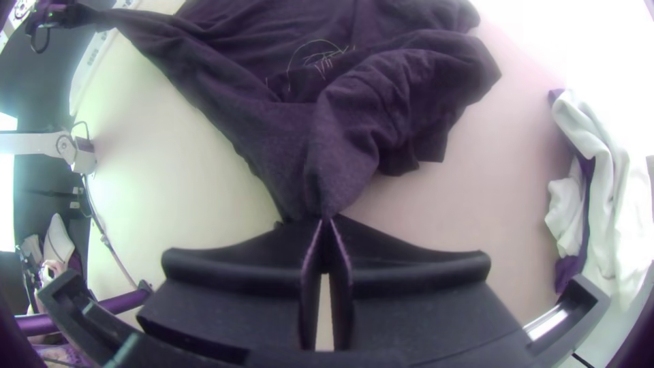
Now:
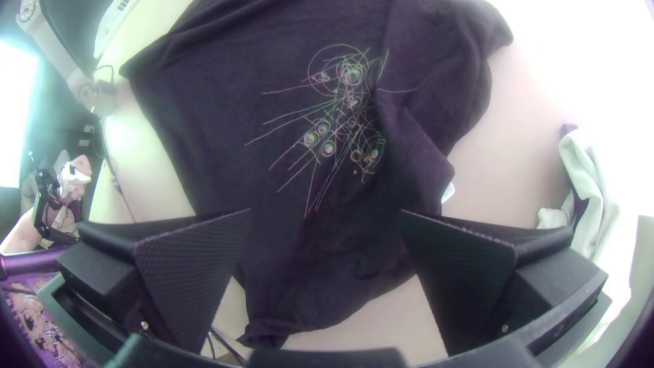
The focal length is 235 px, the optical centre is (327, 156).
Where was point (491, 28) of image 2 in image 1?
[456, 11]
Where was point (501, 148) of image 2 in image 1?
[494, 129]
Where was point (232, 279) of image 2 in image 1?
hidden
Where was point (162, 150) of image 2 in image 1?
[146, 199]
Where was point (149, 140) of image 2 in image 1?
[132, 190]
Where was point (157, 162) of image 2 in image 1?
[143, 212]
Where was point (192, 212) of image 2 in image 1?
hidden
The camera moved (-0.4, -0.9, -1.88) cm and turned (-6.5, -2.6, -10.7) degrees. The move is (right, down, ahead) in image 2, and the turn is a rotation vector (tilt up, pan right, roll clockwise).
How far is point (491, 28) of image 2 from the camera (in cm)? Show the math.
Match in image 1: (456, 11)
Lens distortion: too large to triangulate
Depth by eye ≈ 20.1 cm
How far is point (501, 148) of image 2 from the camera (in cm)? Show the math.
Match in image 1: (494, 129)
Lens distortion: too large to triangulate
Depth by eye ≈ 23.0 cm
